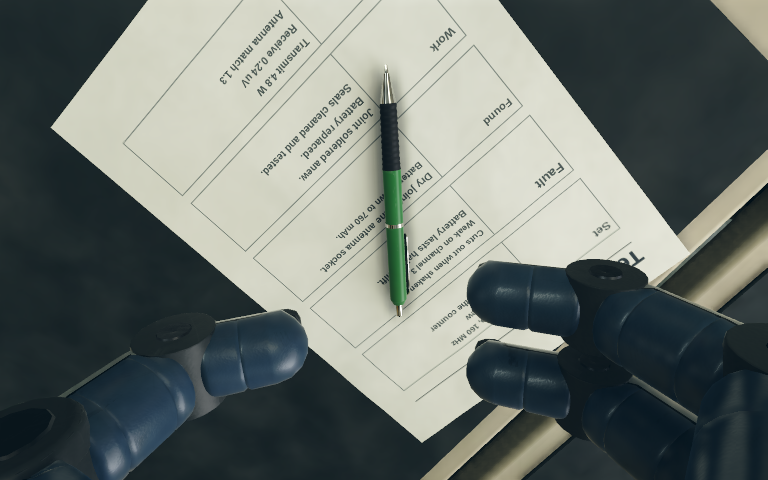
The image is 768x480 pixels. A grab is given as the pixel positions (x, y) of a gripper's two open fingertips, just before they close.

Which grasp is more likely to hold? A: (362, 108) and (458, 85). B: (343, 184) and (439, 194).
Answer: B

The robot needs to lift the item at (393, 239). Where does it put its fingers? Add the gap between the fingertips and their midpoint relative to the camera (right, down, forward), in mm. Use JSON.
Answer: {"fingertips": [[364, 203], [422, 200]], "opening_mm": 33, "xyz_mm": [5, -21, 242]}

